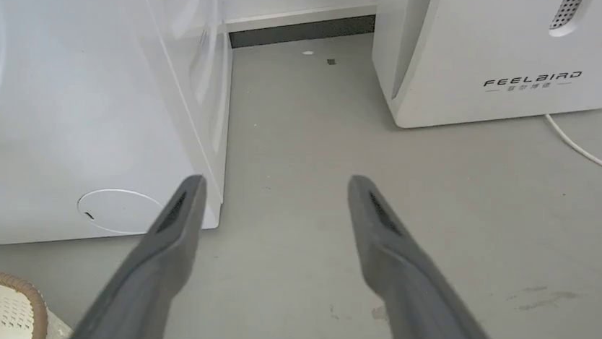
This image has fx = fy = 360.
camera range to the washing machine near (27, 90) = 11.3 in.
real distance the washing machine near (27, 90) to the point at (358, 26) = 28.1 in.
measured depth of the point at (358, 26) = 32.9 in.
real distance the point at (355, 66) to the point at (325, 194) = 13.4 in.
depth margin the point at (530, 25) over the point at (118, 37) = 8.5 in.
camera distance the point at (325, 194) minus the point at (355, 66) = -8.0 in.
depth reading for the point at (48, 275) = 19.1 in.
